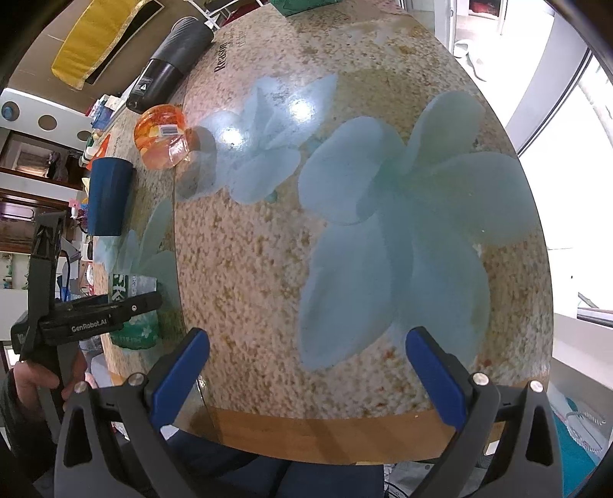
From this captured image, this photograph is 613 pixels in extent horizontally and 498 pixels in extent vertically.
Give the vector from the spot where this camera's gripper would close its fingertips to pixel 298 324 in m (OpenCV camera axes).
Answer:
(-0.009, 0.011, 0.043)

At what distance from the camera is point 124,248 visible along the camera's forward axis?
0.276 m

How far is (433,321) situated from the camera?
13.8 centimetres

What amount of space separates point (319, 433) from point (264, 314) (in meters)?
0.114

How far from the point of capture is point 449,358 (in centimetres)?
7.8

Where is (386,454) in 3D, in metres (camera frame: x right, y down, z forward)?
(0.064, 0.162, 0.139)

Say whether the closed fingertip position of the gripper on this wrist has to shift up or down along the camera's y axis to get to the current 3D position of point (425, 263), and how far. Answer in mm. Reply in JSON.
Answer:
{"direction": "up", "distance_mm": 35}

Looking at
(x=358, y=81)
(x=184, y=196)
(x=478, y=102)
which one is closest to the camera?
(x=478, y=102)

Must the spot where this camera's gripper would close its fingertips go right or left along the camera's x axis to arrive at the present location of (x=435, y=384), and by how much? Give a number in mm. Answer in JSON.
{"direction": "right", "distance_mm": 50}

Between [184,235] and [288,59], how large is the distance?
22.9cm

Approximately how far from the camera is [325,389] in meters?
0.161

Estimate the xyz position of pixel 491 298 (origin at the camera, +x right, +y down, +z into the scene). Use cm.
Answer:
(12.5, 2.5, 12.4)

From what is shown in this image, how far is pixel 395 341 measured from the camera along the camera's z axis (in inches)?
5.77

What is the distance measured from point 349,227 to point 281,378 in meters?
0.130

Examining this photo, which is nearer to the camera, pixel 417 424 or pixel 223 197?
pixel 417 424

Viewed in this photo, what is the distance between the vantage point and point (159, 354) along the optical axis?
0.234 meters

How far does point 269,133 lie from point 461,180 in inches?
6.53

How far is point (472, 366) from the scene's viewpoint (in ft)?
0.408

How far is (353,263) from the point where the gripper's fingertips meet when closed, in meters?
0.055

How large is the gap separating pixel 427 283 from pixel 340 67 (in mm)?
211

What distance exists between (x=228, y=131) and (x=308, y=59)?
0.119 m

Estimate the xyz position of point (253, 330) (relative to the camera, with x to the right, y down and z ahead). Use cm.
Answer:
(-4.6, 5.7, 18.5)

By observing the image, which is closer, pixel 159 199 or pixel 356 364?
pixel 356 364

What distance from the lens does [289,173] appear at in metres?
0.181

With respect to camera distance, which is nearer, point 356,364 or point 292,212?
point 356,364

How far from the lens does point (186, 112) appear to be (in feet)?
0.804

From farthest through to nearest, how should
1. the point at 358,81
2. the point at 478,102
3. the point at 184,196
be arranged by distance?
the point at 184,196
the point at 358,81
the point at 478,102
